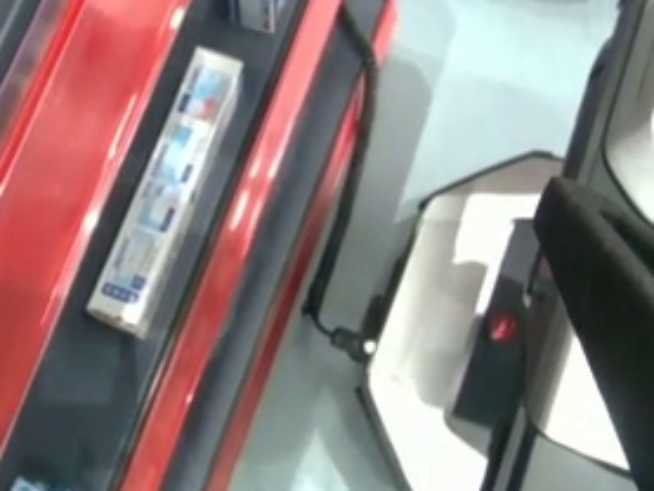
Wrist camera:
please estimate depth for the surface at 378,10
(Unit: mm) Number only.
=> 1091
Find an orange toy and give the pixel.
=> No orange toy in view.
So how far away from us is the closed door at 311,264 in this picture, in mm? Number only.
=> Not in this picture.
